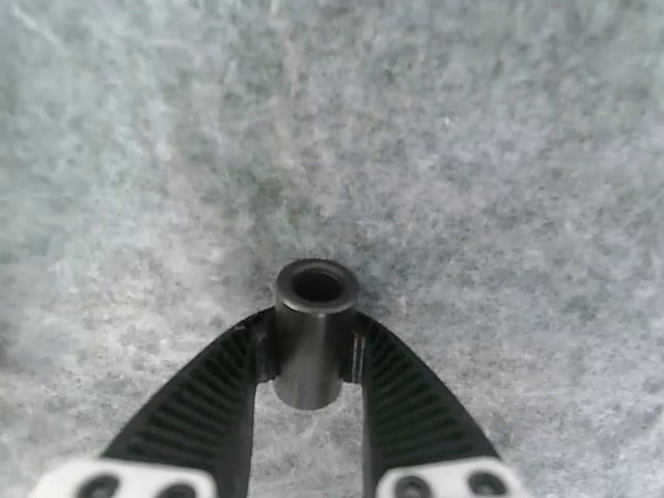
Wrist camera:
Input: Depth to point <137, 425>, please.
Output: Approximately 0.083 metres
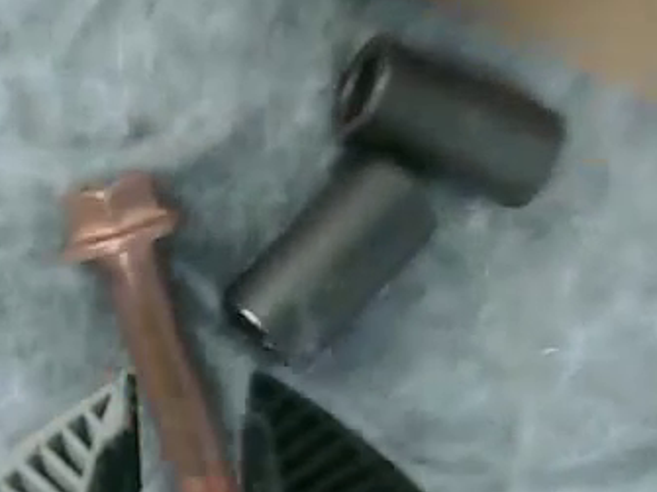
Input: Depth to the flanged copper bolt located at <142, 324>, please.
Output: Approximately 0.128 metres
